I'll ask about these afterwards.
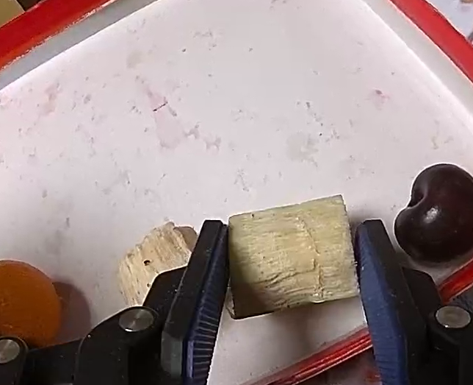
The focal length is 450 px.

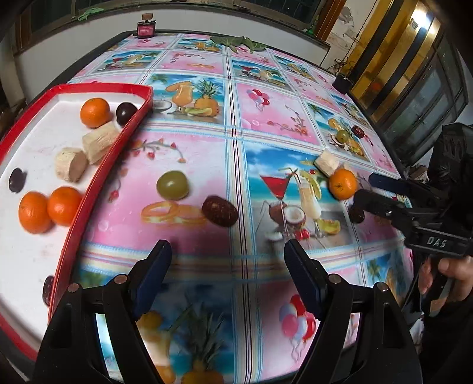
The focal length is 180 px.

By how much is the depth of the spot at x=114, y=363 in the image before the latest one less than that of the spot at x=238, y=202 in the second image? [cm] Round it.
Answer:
9
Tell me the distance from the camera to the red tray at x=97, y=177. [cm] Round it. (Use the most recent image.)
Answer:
11
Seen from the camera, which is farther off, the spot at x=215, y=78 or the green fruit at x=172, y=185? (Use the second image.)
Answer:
spot at x=215, y=78
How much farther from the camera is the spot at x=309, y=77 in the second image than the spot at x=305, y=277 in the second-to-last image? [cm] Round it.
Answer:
32
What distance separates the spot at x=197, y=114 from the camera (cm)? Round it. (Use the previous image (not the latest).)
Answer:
18
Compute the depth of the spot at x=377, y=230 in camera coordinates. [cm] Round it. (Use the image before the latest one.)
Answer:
11
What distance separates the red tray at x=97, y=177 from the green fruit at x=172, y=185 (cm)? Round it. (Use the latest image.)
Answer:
6
